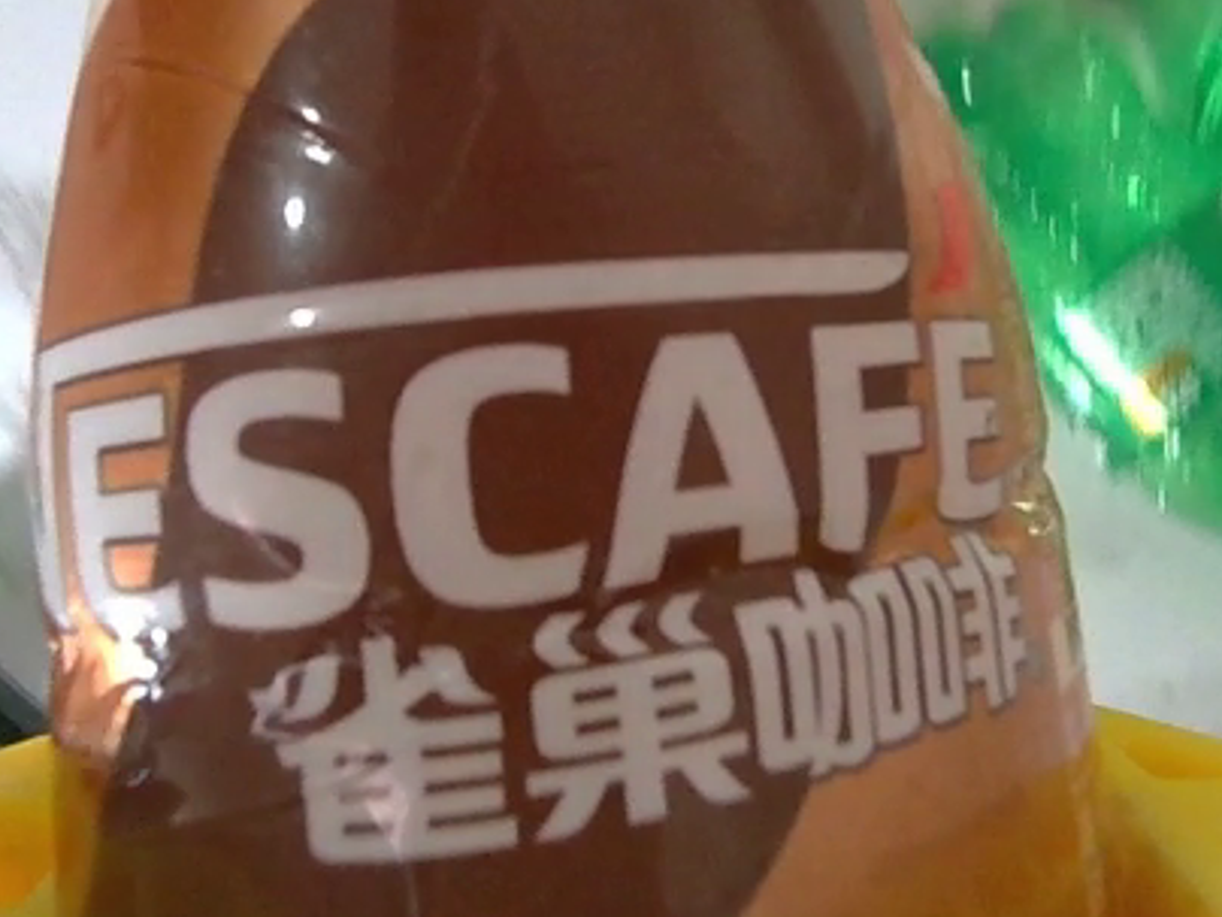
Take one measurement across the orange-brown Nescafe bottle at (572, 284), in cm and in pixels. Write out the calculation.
True size ≈ 5.4 cm
Opposite edges: (46, 284), (1008, 284)
Size in pixels = 1008 − 46 = 962 px
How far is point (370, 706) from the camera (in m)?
0.053
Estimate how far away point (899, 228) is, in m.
0.064
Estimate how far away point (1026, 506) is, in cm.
6.8
